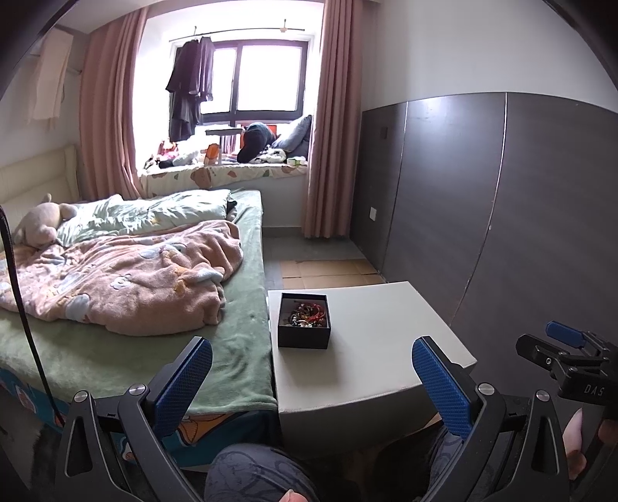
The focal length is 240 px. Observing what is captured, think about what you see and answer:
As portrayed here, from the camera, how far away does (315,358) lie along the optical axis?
45.1 cm

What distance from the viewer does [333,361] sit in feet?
1.462

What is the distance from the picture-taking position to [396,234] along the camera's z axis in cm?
139.9

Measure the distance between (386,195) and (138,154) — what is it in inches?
84.83

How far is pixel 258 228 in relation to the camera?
1087 mm

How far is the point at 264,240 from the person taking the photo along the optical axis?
6.708 feet

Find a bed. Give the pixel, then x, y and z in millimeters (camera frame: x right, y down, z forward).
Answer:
(240,348), at (-141, 158, 442)

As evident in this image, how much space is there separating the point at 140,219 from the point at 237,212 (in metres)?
0.535

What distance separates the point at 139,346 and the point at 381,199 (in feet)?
5.192

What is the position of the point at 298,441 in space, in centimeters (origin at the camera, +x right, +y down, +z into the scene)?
(-2.6, 36.4, 40.4)

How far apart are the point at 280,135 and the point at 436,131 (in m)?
1.836

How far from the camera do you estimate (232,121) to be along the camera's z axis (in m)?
2.317

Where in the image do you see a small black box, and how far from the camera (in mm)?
(304, 335), 452 mm

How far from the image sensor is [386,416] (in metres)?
0.420

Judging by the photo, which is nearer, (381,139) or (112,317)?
(112,317)

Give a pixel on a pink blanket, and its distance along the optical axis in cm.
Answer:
(128, 282), 48.5 cm

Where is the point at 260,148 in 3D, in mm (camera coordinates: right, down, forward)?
(-478, -1137, 2001)

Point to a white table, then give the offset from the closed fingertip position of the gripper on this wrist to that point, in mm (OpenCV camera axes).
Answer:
[379, 348], offset (148, 137, 351)

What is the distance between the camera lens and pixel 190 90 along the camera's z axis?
1.494 m

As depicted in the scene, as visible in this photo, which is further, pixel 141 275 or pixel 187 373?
pixel 141 275

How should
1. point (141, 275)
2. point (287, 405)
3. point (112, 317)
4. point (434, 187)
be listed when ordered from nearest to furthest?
point (287, 405) < point (112, 317) < point (141, 275) < point (434, 187)

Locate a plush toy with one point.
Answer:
[43, 224]
